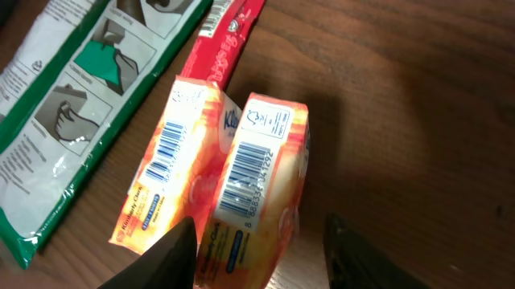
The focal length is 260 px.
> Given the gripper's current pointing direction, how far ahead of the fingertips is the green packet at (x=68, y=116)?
Around 90 mm to go.
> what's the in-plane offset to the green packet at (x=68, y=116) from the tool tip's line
About 123 mm left and 17 mm up.
